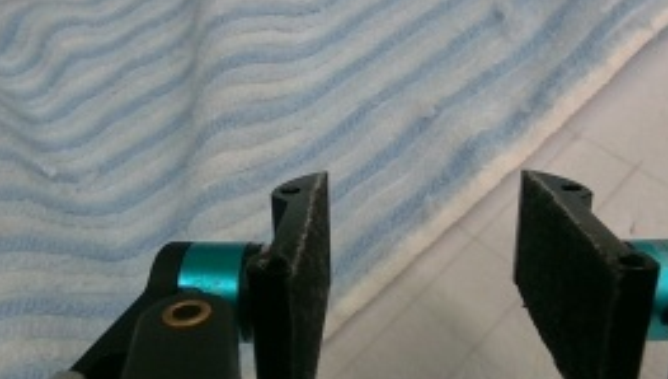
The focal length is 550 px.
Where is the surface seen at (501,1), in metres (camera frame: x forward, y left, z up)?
(0.201, -0.062, 0.069)

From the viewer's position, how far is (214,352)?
0.06 m

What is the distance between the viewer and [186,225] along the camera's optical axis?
0.17m

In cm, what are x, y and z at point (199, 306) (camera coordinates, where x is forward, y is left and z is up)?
(7.1, 1.7, -1.5)

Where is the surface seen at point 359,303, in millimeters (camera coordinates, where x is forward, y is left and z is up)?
(143, -7, -30)

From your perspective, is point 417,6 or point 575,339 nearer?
point 575,339

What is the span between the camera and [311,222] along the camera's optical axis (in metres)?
0.09

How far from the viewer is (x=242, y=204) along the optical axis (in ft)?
0.55

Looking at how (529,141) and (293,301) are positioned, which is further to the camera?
(529,141)

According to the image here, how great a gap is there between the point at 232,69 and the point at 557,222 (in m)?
0.14

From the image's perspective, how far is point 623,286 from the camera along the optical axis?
68 millimetres

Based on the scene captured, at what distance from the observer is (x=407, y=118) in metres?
0.17

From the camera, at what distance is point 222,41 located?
0.21 m

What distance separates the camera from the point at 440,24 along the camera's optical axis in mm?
197

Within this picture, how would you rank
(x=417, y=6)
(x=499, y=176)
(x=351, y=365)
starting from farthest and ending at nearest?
(x=417, y=6), (x=499, y=176), (x=351, y=365)

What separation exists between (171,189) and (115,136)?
3.4cm

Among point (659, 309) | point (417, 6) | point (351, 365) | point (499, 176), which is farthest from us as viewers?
point (417, 6)

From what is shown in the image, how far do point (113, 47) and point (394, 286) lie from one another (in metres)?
0.15

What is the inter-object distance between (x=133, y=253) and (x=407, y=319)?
83 millimetres

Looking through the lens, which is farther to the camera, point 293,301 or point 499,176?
point 499,176

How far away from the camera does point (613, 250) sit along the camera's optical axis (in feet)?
0.24

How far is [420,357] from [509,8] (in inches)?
5.18

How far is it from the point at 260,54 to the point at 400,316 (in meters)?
0.11
